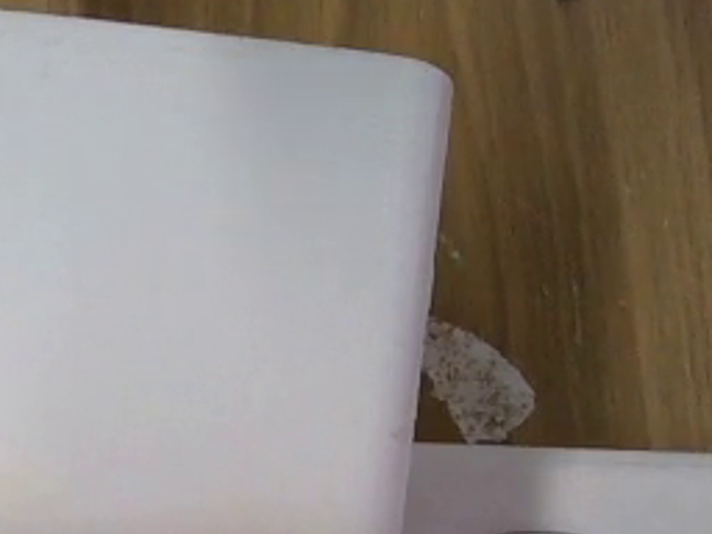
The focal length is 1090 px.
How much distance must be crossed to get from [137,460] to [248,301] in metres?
0.017

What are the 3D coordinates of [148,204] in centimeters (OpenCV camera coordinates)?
(-1.9, -0.6, 9.9)

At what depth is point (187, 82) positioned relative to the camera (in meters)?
0.102

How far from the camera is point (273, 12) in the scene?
7.26 inches

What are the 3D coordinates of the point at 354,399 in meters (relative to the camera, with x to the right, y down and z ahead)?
(0.000, 0.012, 0.097)

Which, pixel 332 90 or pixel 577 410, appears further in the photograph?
pixel 577 410

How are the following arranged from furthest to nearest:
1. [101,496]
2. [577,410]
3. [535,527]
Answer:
[577,410] → [535,527] → [101,496]

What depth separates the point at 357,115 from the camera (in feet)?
0.339

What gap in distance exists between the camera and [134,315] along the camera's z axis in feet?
0.315

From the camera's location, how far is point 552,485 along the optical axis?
13.7cm

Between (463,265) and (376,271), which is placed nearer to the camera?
(376,271)

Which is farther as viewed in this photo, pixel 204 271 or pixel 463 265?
pixel 463 265

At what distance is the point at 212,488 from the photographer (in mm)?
93

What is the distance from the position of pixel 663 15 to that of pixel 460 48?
3.3 cm

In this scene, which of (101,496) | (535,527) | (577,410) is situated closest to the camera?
(101,496)

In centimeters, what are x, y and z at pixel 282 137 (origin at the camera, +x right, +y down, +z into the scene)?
(-0.7, -1.2, 10.2)

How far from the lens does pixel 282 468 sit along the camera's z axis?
9.4 centimetres

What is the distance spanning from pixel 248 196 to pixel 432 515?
0.175 ft

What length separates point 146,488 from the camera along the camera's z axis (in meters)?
0.092

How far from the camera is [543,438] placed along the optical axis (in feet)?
0.556

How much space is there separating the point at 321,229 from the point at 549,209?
3.41 inches

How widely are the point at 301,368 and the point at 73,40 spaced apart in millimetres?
37

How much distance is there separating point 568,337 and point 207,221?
0.293 feet
